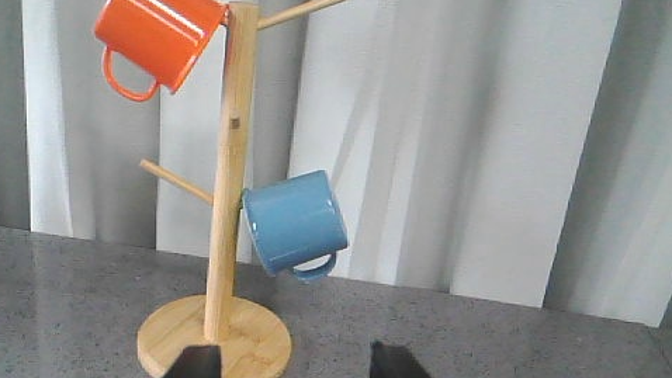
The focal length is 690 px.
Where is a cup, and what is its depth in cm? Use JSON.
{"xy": [159, 20], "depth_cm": 46.0}
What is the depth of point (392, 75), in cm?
62.7
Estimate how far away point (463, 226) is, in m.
0.71
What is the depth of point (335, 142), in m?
0.67
